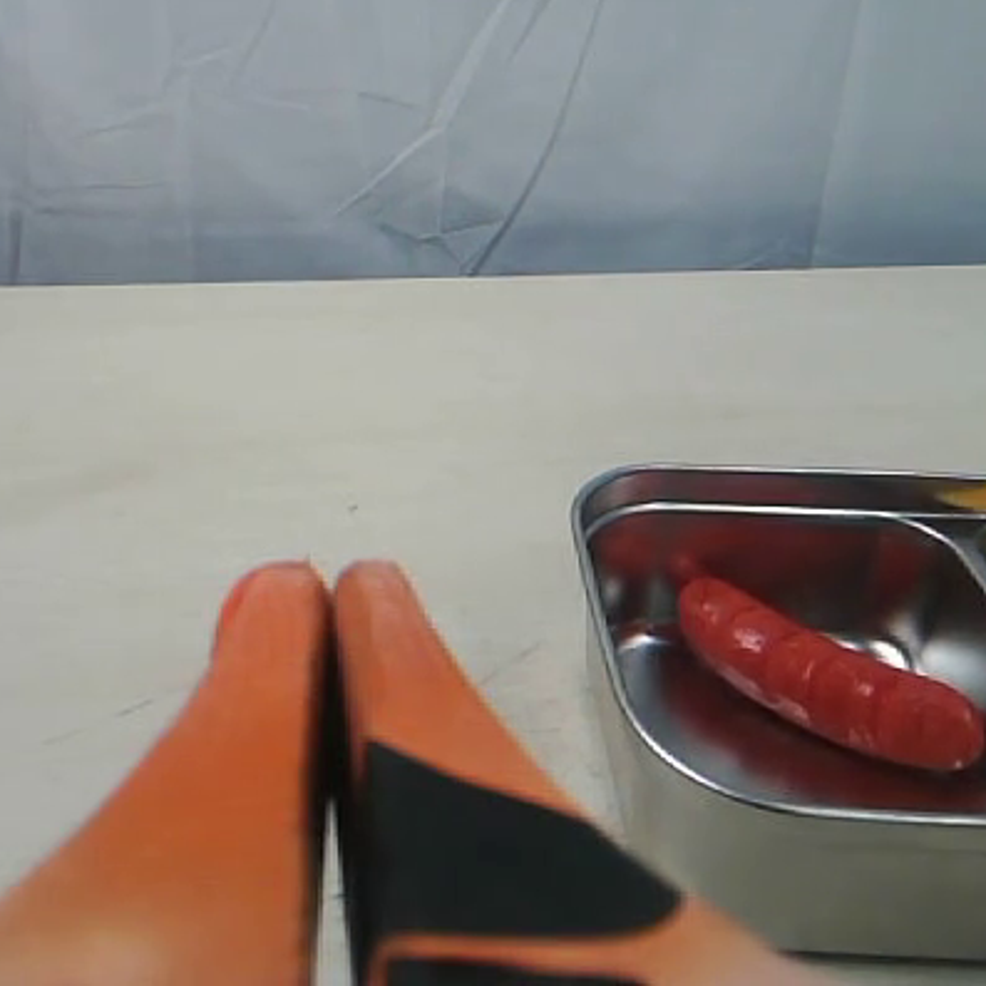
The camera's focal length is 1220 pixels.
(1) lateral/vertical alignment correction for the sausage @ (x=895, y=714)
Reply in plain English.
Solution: That's 0.173 meters right and 0.165 meters down.
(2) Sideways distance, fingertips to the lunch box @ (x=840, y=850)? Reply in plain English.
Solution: From here, 0.125 meters right.
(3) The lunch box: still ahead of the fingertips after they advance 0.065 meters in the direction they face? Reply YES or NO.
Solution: YES.
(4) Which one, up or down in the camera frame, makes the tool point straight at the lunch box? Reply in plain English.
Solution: Down, in the image.
